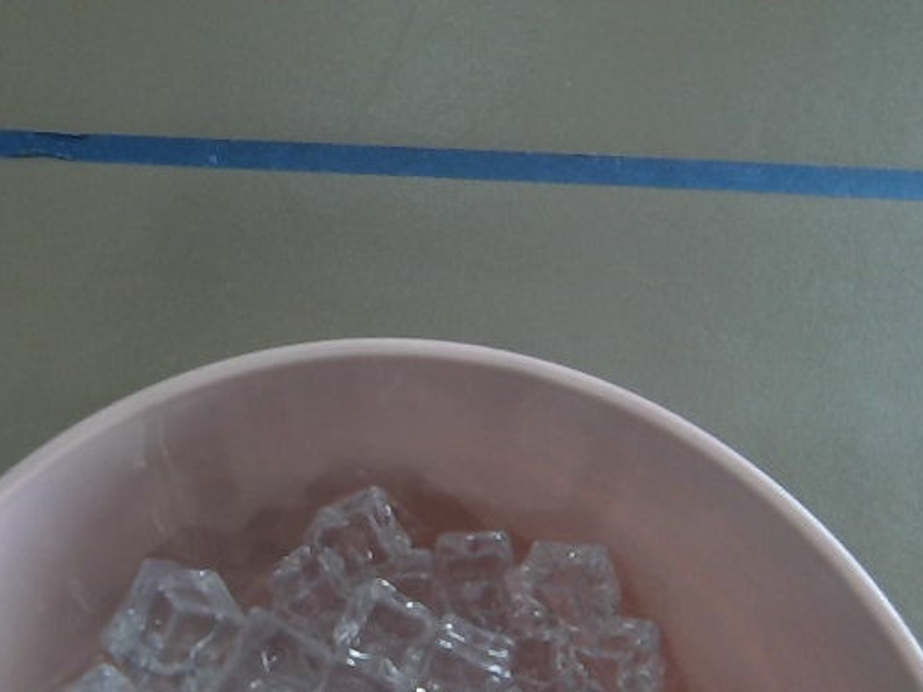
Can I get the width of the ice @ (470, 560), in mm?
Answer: 16mm
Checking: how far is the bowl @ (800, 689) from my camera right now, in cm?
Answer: 16.6cm
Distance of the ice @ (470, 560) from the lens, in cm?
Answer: 20.6cm
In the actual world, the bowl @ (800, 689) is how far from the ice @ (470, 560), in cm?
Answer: 7.4cm
